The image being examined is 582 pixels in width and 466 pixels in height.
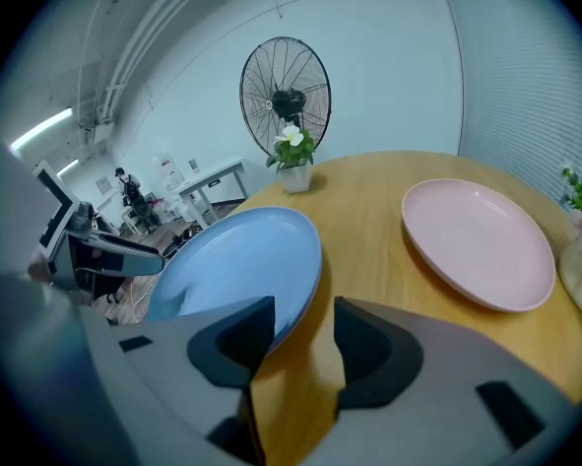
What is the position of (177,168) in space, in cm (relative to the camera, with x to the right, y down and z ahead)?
(-209.2, -113.5, 225.4)

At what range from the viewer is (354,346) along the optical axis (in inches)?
2.73

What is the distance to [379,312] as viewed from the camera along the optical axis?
0.067m

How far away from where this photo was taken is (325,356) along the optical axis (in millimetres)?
110

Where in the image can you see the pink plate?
(477, 240)

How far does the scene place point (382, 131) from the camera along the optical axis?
97.3cm

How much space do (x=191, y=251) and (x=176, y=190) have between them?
1.086 meters

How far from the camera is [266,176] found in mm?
1820

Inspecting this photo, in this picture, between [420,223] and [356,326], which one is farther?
[420,223]

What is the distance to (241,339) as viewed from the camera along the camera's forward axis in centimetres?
6.5

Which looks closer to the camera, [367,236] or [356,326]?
[356,326]

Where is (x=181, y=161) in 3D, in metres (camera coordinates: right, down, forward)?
(-1.889, -1.194, 2.095)

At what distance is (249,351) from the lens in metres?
0.070

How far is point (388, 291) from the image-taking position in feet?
0.440

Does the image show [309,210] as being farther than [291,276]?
Yes

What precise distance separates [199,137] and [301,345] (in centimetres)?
249.4

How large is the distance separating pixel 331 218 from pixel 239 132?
1831 mm

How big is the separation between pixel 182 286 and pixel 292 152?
0.291 meters
